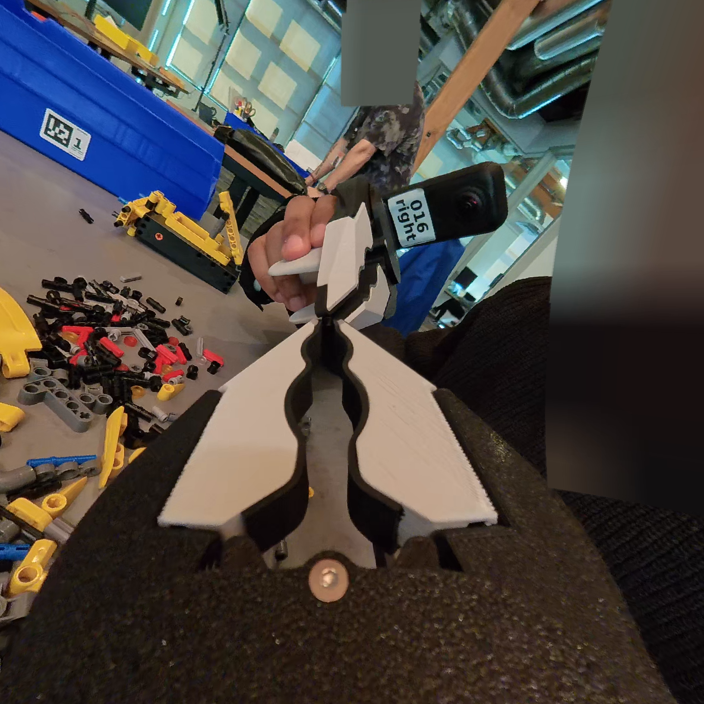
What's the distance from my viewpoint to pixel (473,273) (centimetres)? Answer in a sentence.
The camera is 438.0 centimetres from pixel (473,273).

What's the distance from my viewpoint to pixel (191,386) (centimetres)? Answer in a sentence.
The camera is 23.3 centimetres from pixel (191,386).

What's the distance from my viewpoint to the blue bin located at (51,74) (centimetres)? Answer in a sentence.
The camera is 32.3 centimetres from the blue bin located at (51,74).

